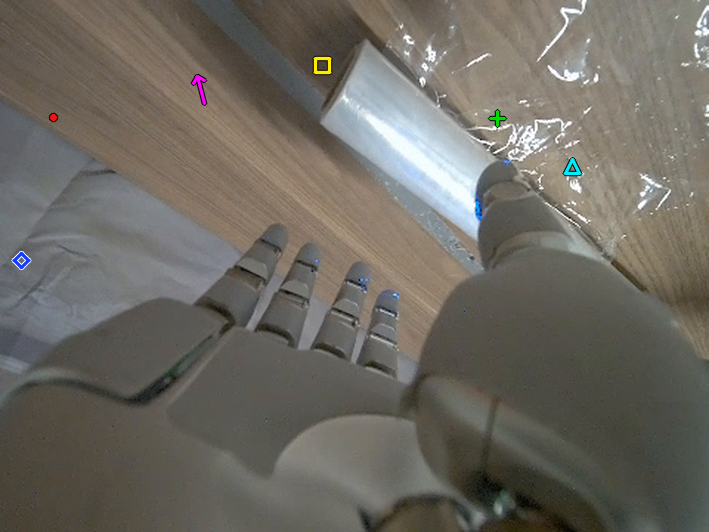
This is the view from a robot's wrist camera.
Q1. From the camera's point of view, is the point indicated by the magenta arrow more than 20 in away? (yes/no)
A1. no

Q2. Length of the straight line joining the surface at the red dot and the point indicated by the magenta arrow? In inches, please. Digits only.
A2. 7.5

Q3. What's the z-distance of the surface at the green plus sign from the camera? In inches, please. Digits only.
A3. 7.7

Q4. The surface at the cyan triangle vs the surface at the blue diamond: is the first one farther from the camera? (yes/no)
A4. no

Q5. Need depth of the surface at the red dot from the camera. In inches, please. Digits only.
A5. 12.0

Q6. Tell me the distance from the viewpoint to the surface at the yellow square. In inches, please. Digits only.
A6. 7.7

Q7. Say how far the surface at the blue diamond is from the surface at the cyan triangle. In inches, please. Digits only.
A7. 17.7

